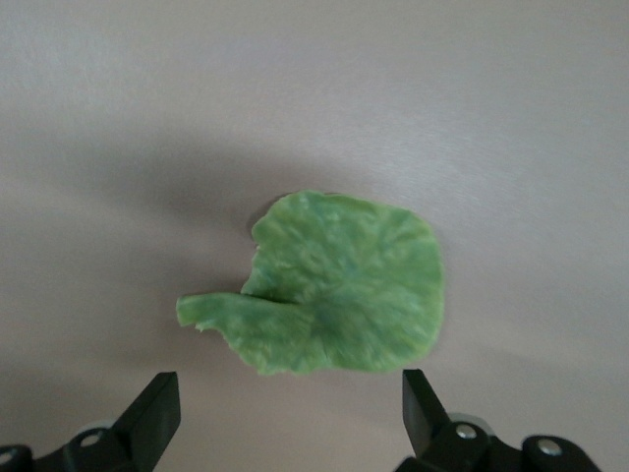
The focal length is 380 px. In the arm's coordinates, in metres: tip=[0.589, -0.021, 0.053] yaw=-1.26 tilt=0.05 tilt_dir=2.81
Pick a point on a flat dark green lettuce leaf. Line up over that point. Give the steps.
Flat dark green lettuce leaf: pixel (329, 287)
Spot straight below the gripper: (299, 330)
Gap right in the picture ≈ 0.017 m
Gap up in the picture ≈ 0.023 m
Picture right, in the arm's axes = (cos(yaw), sin(yaw)) = (cos(-1.26), sin(-1.26)) = (0.306, -0.952)
Picture up, in the arm's axes = (-sin(yaw), cos(yaw)) = (0.952, 0.306)
Move = gap right * picture right + gap up * picture up = 0.017 * (0.306, -0.952) + 0.023 * (0.952, 0.306) = (0.027, -0.009) m
New position = tip + move = (0.589, -0.021) + (0.027, -0.009) = (0.616, -0.030) m
Length of the move = sqrt(0.027^2 + (-0.009)^2) = 0.028 m
Lined up already (within 0.02 m)? 0.028 >= 0.02, so no
